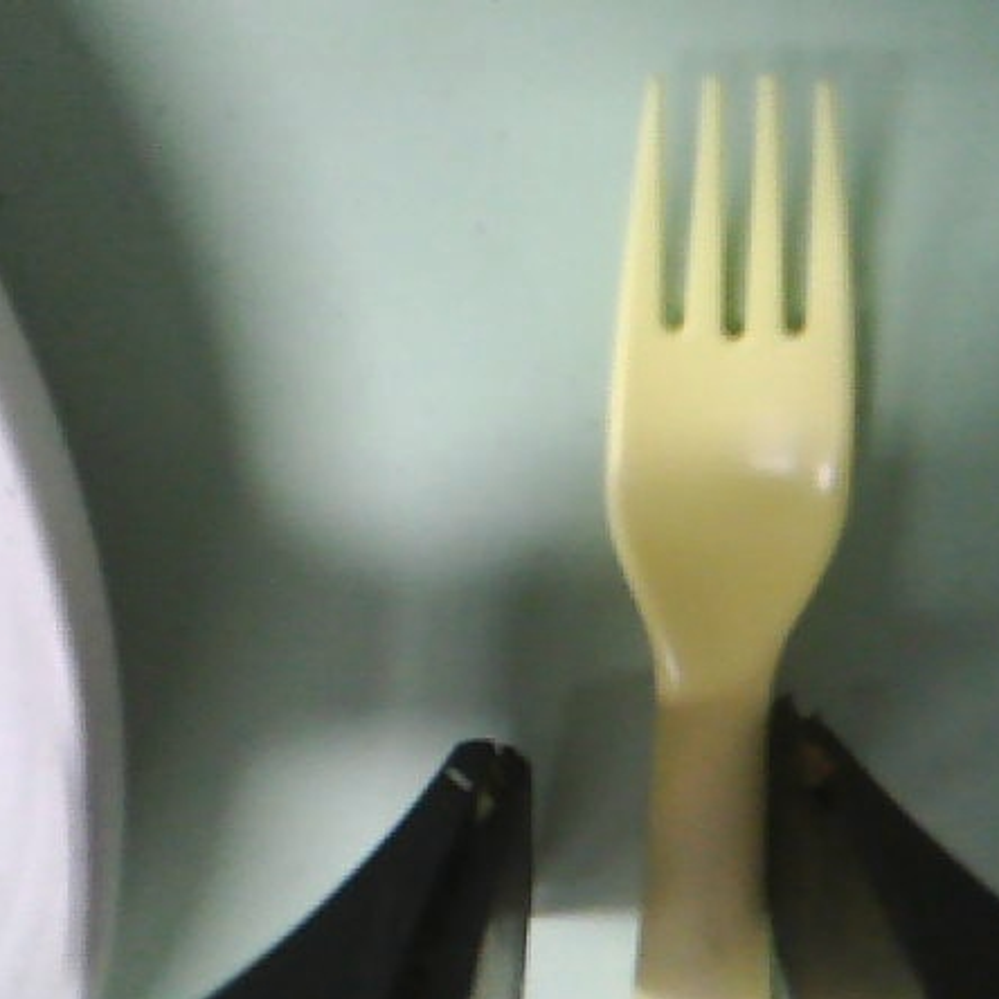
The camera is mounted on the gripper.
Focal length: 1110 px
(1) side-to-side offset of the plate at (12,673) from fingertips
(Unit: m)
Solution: 0.072 m to the left
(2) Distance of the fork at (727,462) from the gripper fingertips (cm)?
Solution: 3.8 cm
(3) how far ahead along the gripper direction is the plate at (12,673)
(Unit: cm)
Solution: 1.3 cm
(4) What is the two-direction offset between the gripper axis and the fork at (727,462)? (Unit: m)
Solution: 0.007 m to the right; 0.037 m up
